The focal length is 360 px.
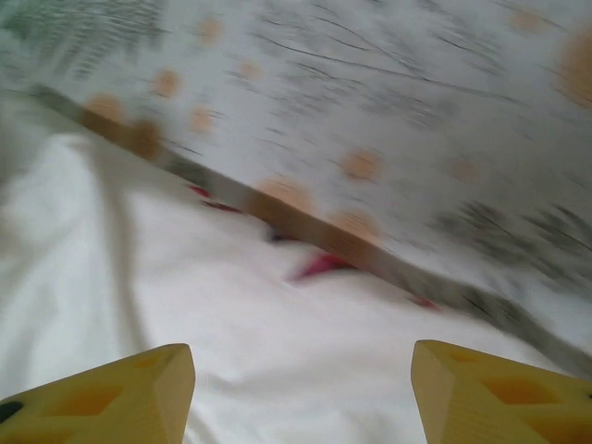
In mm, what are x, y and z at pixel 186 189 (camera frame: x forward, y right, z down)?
(195, -61, -18)

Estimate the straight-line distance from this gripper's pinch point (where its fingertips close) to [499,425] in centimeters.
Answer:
4.8

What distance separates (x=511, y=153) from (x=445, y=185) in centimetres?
3.3

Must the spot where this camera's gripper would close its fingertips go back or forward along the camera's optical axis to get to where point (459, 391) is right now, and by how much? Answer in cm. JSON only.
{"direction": "back", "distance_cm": 2.5}

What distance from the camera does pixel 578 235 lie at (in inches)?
6.17

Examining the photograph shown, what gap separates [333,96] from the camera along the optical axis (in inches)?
7.71

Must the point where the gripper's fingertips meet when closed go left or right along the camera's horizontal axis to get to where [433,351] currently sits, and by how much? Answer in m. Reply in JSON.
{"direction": "right", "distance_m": 0.030}

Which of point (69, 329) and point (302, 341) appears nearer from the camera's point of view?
point (302, 341)

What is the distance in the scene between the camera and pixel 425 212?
177 mm

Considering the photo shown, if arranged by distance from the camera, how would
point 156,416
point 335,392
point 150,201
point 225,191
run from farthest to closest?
point 225,191
point 150,201
point 335,392
point 156,416

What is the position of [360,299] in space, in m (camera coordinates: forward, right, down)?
(0.160, 0.027, 0.034)

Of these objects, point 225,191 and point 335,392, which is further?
point 225,191

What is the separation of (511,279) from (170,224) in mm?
165

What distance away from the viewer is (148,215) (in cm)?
18.5

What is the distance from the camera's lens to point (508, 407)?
0.060 m

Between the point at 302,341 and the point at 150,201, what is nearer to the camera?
the point at 302,341

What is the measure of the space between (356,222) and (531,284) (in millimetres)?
84

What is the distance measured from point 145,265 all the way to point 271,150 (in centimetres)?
9.1

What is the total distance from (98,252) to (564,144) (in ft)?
0.746

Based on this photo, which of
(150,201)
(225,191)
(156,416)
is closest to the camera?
(156,416)

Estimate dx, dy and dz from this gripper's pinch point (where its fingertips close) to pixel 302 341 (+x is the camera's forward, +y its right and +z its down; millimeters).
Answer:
(73, 0, 20)

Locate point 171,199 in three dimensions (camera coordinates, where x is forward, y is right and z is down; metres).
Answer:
(0.187, -0.066, -0.012)

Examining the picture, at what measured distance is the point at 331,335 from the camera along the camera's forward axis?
163 mm

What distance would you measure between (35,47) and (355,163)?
263 millimetres

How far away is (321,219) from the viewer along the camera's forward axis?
19.2cm

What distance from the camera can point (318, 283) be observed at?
0.540 feet

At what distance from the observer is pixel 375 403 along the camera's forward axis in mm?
162
